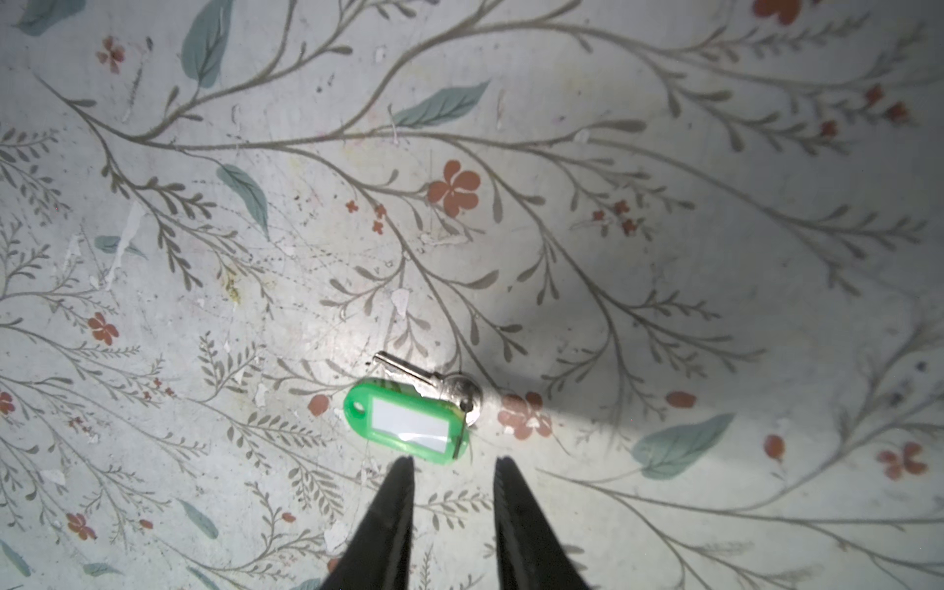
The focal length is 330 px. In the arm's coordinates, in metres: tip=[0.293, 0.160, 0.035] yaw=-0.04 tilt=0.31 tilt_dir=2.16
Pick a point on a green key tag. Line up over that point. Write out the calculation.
Green key tag: at (418, 425)
Spot straight below the gripper: (464, 421)
Error right in the picture ≈ -0.018 m
Error up in the picture ≈ -0.004 m
Picture right, in the arm's axes = (cos(yaw), sin(yaw)) = (cos(-0.04), sin(-0.04)) = (0.999, -0.040)
Picture up, in the arm's axes = (-sin(yaw), cos(yaw)) = (0.040, 0.999)
Move = error right · picture right + error up · picture up = -0.018 · (0.999, -0.040) + (-0.004) · (0.040, 0.999) = (-0.018, -0.003) m
Goal = tip + move = (0.293, 0.160) + (-0.018, -0.003) = (0.275, 0.157) m
Length of the move = √((-0.018)² + (-0.003)²) = 0.018 m
Lined up before the move (within 0.02 m)? 0.018 < 0.02, so yes
